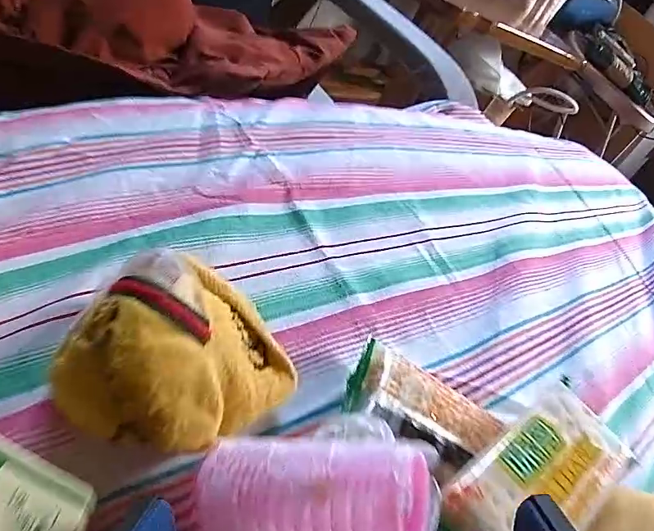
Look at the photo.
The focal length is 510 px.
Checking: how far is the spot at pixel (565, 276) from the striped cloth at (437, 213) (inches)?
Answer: 4.4 in
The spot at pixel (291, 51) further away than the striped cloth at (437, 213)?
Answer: Yes
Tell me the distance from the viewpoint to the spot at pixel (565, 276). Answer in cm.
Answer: 34.3 cm
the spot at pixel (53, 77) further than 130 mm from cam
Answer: Yes
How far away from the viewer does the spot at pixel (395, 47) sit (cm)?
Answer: 61.1 cm
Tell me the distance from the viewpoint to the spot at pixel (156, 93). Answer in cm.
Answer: 32.7 cm
